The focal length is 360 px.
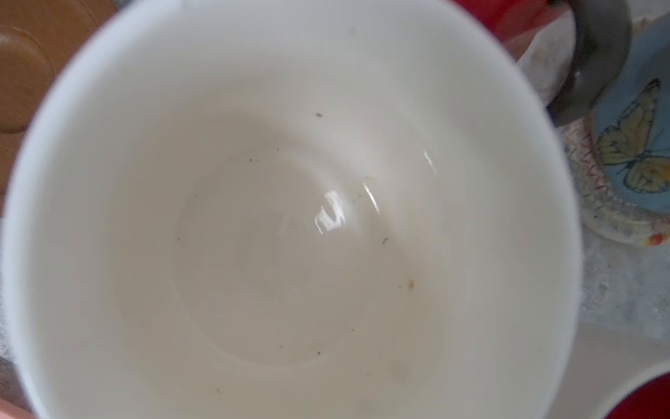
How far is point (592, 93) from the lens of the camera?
0.115m

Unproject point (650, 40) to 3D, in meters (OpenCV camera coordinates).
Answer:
(0.129, -0.063, 0.181)

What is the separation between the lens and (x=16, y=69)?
0.151m

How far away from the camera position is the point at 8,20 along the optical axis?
0.150m

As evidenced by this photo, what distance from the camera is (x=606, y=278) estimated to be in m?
0.209

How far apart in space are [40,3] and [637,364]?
245mm

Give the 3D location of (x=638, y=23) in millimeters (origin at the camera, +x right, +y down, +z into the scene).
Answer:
(150, -84, 220)

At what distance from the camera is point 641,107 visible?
17.4cm

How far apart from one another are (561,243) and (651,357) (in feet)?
0.283

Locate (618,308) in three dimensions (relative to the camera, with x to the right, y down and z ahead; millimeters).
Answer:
(151, 52, 209)

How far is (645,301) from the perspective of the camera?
0.697 feet

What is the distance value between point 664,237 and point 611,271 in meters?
0.027

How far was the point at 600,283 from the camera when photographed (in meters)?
0.208

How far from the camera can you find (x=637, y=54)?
18.2cm

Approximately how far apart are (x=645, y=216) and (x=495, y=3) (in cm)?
14.9

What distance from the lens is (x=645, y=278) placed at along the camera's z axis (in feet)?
0.700
